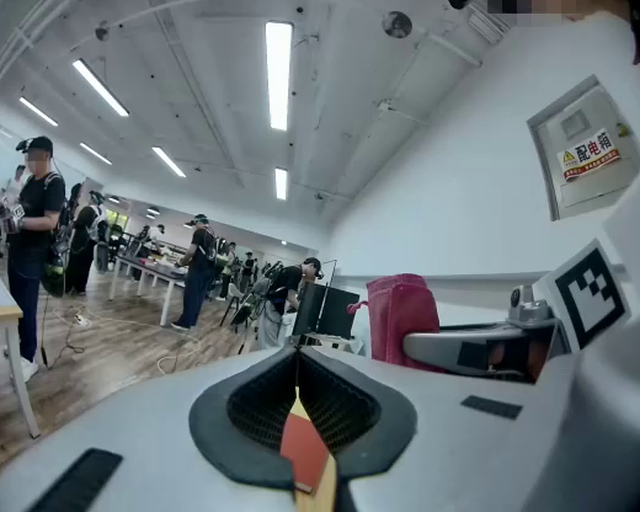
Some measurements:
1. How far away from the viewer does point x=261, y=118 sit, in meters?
2.465 meters
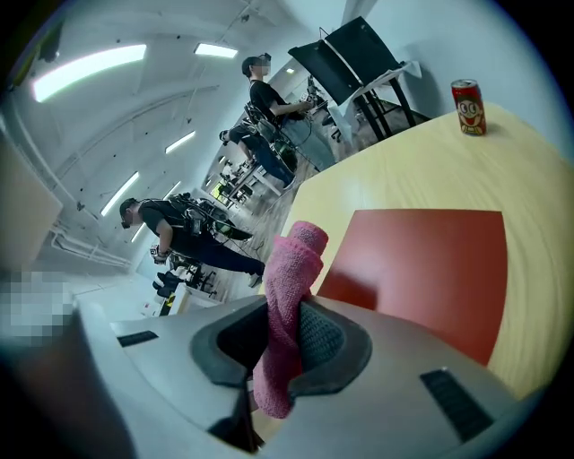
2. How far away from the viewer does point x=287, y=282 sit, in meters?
0.089 meters
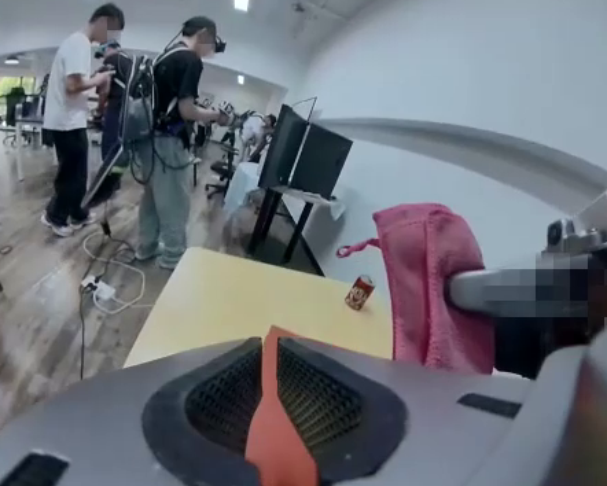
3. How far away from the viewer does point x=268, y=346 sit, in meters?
0.319 meters
